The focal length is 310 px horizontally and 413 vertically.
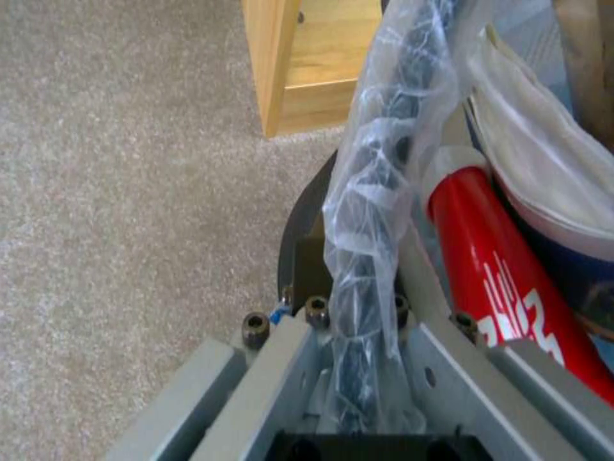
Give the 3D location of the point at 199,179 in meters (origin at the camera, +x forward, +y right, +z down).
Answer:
(0.415, -0.141, -0.052)

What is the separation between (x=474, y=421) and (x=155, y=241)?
15.33 inches

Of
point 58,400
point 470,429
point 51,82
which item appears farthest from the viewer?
point 51,82

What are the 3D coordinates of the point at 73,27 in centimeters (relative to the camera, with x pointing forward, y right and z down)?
(41.7, -31.3, -20.6)

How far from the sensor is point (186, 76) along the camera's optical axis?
0.438 meters

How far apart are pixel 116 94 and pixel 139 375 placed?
0.273 meters

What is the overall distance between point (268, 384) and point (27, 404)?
40.1cm

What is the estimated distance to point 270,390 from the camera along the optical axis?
73 millimetres

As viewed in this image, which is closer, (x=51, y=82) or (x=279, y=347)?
(x=279, y=347)

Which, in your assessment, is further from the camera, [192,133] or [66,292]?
[192,133]

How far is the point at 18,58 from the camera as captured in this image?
0.395 m

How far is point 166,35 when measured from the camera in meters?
0.444

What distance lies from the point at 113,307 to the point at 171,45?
0.914 feet

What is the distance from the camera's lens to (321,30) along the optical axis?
0.461m

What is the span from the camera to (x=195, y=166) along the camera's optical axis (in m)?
0.417

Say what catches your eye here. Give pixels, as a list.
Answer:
- trash bin (301, 237)
- red can (512, 281)

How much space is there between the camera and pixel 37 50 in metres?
0.402

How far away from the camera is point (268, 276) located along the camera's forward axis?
411 mm
